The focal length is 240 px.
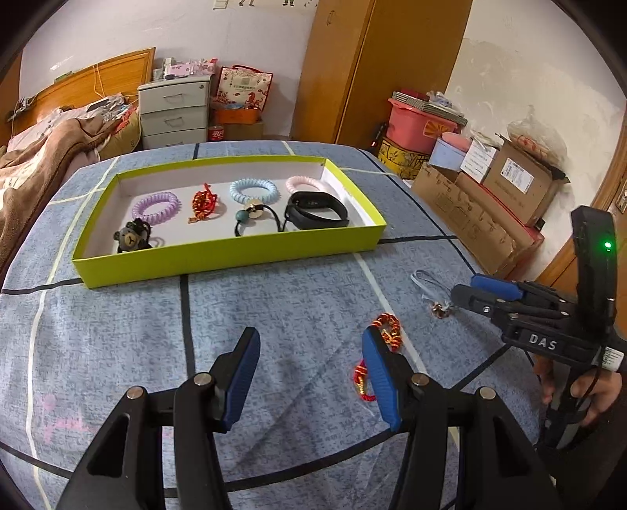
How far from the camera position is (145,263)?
0.473 ft

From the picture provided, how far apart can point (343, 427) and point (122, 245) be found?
0.21 meters

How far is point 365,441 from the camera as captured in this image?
0.378ft

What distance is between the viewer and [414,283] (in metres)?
0.22

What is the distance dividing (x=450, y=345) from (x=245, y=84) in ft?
5.43

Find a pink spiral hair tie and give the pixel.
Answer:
(304, 180)

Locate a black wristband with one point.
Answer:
[318, 212]

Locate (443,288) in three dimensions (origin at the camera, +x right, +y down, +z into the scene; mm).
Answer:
(136, 19, 218)

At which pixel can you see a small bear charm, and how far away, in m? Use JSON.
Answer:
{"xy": [131, 237], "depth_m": 0.163}

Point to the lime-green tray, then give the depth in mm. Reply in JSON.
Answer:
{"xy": [220, 259], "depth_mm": 171}

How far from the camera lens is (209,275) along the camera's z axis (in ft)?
0.57

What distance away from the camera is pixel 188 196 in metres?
0.24

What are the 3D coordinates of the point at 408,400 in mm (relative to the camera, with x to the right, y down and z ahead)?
(34, 44, 69)

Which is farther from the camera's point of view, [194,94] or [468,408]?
[194,94]

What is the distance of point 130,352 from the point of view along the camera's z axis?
120 mm

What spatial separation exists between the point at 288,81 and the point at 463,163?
132.7 cm

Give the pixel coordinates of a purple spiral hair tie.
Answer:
[156,204]

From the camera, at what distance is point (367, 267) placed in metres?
0.22

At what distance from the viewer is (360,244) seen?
21.8 cm

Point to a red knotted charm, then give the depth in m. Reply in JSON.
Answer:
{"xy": [204, 202], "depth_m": 0.220}

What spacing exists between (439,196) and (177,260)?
2.362 ft

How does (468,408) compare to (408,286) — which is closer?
(468,408)

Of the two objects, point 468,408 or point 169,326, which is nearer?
point 468,408
